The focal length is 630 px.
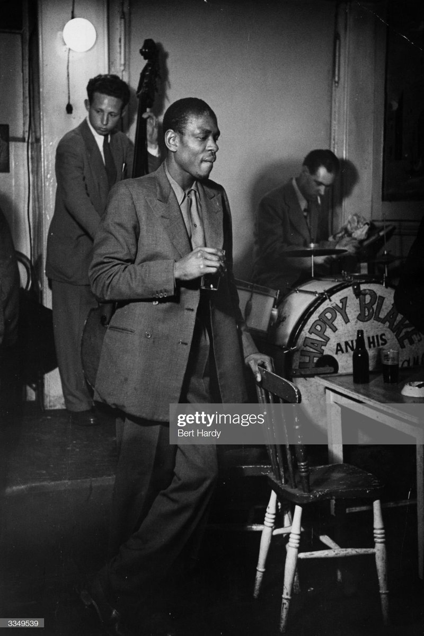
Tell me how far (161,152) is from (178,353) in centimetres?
184

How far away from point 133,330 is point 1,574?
128cm

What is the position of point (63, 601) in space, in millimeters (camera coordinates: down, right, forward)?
(1115, -583, 2461)

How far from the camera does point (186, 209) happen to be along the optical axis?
2.39 m

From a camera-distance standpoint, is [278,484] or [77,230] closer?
[278,484]

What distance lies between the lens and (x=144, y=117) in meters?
3.56

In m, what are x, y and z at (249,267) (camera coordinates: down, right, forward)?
(-0.35, 0.27, 4.38)

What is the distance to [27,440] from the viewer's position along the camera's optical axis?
3250 millimetres

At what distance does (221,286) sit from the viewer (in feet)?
7.97

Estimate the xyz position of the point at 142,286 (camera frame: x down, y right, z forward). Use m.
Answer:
(-0.11, -0.24, 2.15)

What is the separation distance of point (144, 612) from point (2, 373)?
65.2 inches

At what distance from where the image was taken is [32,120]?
11.7ft

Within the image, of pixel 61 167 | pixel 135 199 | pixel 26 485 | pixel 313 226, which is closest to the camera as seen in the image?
pixel 135 199

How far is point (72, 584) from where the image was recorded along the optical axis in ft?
8.45

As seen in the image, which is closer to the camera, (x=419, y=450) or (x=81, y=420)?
(x=419, y=450)

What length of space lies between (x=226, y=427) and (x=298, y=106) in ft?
7.67

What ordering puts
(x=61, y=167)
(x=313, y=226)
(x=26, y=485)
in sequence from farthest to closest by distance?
(x=313, y=226) → (x=61, y=167) → (x=26, y=485)

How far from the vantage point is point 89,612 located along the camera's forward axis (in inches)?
94.1

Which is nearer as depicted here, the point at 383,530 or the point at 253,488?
the point at 383,530

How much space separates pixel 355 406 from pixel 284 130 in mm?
2064

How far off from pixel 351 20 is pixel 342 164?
3.04 feet

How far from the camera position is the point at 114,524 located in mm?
2371

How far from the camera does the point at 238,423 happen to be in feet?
9.13
